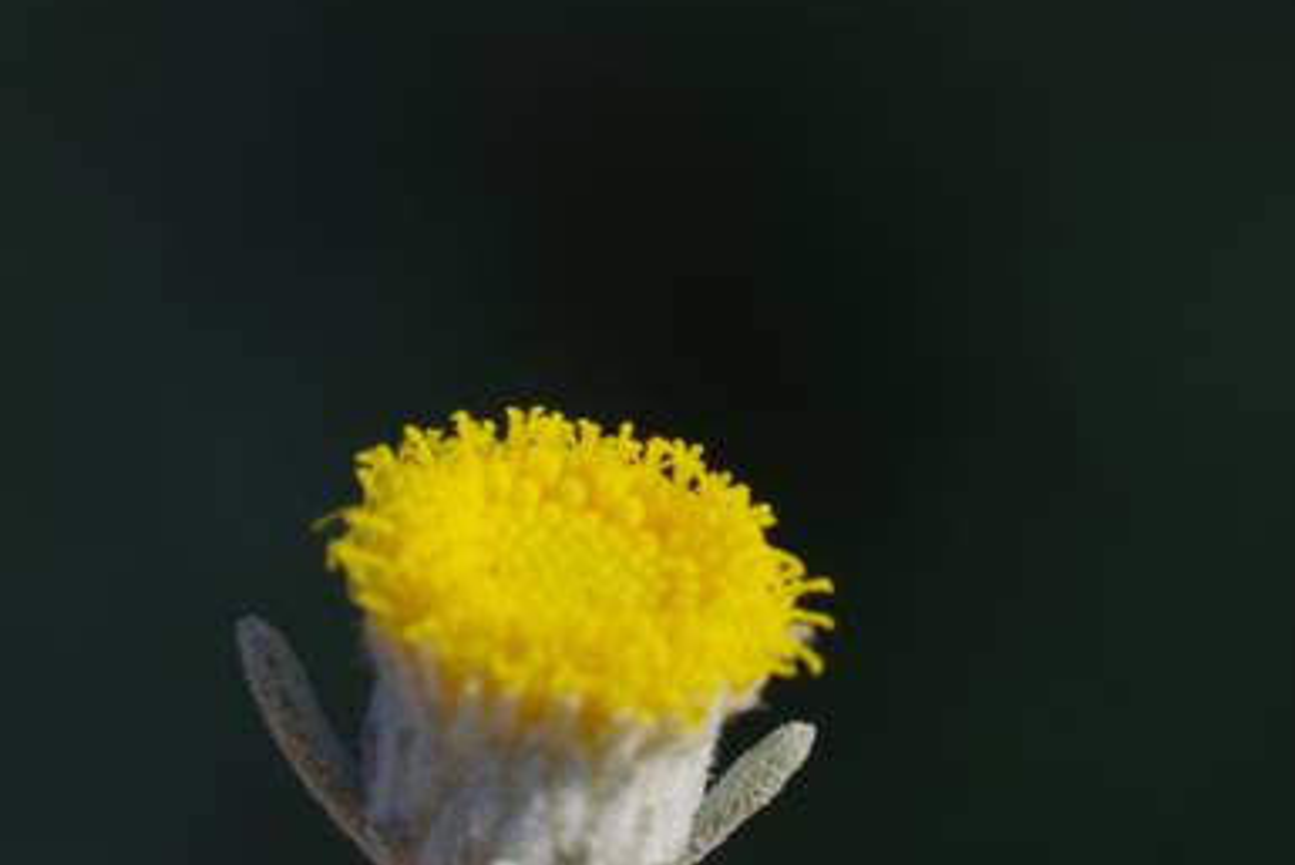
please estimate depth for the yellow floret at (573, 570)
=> 5.6 in
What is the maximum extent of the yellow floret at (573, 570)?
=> 0.5 in
